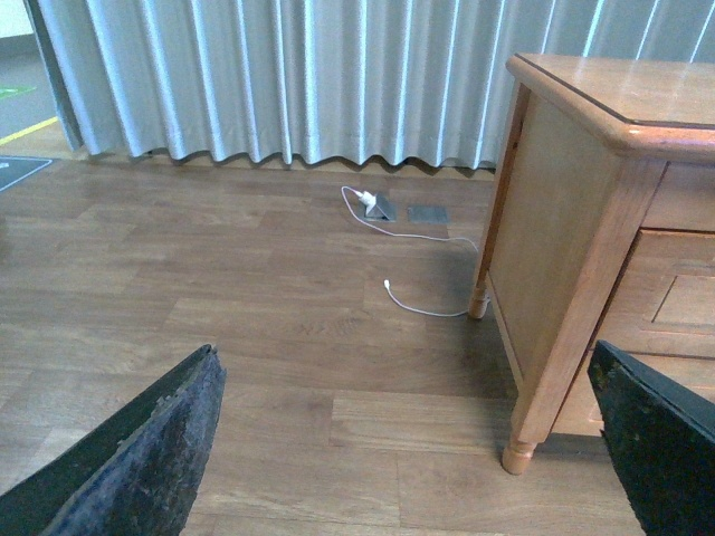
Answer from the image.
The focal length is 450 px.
In the approach direction, what's the distance between the fingertips and the drawer at pixel (684, 201)?
a. 61.7 centimetres
b. 274.5 centimetres
c. 130.1 centimetres
d. 29.2 centimetres
d

Check: the drawer at pixel (684, 201) lies to the left of the end effector?
a. Yes
b. No
b

